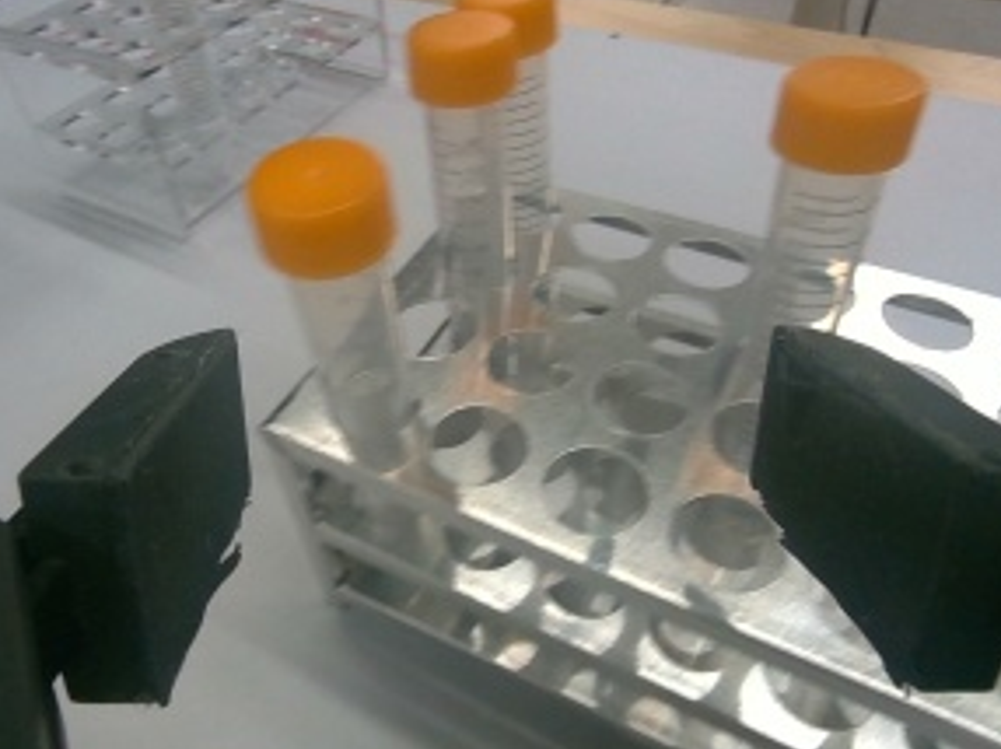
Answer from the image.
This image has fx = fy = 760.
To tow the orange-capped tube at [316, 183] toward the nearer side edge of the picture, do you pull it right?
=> no
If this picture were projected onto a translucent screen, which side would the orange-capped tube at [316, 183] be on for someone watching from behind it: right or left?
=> right
